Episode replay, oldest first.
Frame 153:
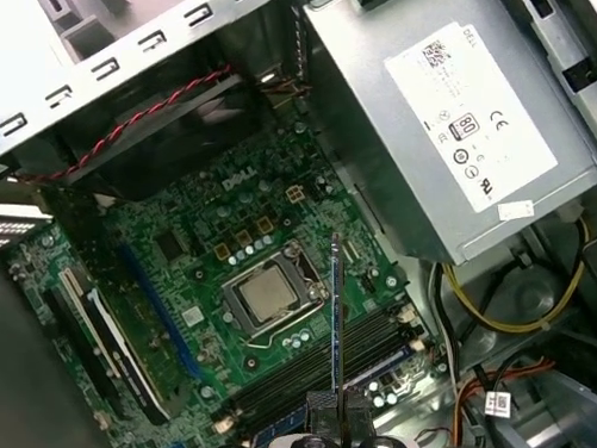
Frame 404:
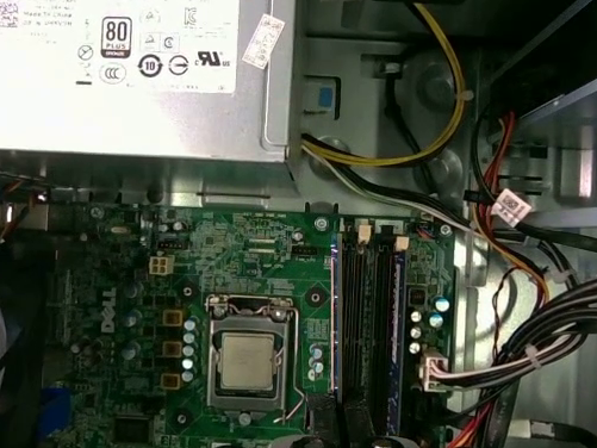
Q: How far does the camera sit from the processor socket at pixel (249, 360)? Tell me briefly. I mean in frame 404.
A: 271 mm.
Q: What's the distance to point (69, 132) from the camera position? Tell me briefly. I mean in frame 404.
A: The camera is 138 mm from point (69, 132).
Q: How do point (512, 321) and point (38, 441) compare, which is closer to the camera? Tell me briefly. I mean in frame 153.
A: Should be point (38, 441).
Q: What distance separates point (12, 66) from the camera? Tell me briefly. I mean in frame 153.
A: It's 372 mm away.
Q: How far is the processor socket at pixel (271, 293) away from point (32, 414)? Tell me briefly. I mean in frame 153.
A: Just about 169 mm.
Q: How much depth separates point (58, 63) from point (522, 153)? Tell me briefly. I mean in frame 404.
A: 141 mm.
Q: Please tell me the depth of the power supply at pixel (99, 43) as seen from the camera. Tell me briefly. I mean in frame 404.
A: Its depth is about 138 mm.
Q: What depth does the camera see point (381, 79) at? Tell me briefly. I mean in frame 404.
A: It's 287 mm away.
